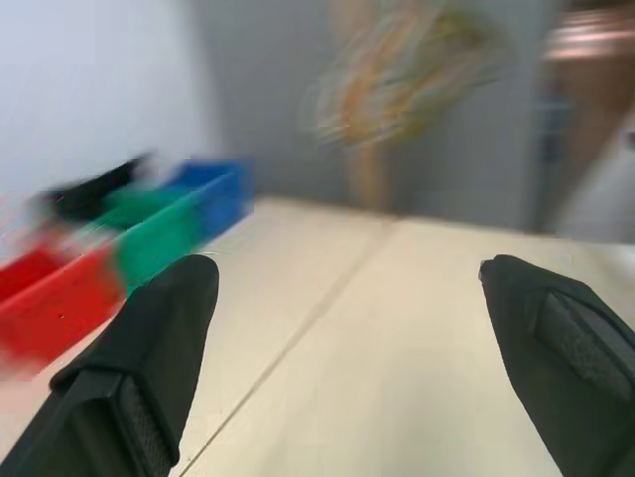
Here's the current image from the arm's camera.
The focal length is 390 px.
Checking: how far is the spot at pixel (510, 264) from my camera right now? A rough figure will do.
87 mm
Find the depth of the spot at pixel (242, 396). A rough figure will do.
298 mm
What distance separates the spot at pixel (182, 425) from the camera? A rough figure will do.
72 mm
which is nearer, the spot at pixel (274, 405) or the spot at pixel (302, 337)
the spot at pixel (274, 405)
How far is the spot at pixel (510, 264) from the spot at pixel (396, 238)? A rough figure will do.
390 mm
